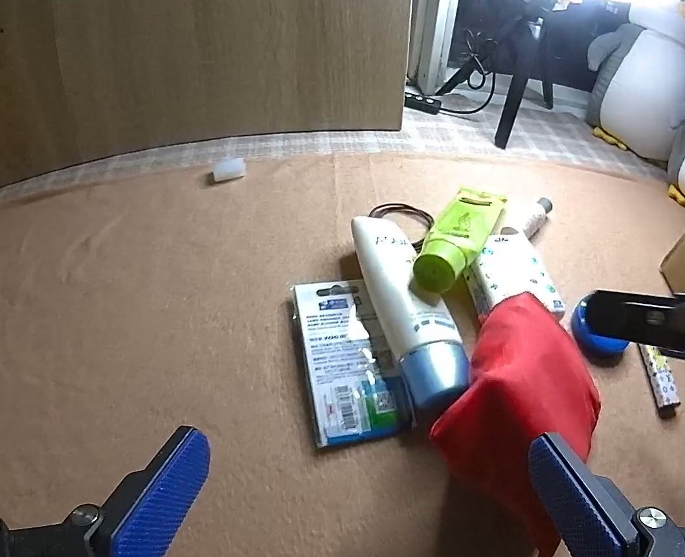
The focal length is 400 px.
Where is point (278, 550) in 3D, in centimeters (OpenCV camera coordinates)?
(-3.6, 14.0, 17.4)

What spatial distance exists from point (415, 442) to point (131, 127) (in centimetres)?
41.9

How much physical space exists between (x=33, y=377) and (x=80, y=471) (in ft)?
0.294

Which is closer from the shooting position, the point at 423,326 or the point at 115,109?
the point at 423,326

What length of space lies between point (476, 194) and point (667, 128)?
331mm

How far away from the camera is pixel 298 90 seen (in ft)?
1.267

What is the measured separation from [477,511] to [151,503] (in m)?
0.178

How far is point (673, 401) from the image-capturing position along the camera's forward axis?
0.209 m

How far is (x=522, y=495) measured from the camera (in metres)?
0.153

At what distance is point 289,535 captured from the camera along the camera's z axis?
0.588 ft

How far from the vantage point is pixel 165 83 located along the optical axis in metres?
0.361

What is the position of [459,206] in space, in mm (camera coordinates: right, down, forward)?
(92, -58, 309)

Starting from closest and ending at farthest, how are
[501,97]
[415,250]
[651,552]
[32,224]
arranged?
[651,552], [415,250], [32,224], [501,97]

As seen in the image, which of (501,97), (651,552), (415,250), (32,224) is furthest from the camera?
(501,97)

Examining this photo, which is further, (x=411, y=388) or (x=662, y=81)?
(x=662, y=81)

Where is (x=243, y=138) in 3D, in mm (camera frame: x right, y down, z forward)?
(-108, -151, 410)

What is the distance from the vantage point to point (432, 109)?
45.6 cm

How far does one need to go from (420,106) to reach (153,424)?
0.439 meters

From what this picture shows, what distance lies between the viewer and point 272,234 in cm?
31.6

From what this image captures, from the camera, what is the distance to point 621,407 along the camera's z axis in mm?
220

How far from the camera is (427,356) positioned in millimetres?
214

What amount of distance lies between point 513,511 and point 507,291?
138 millimetres

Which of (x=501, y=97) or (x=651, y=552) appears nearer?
(x=651, y=552)
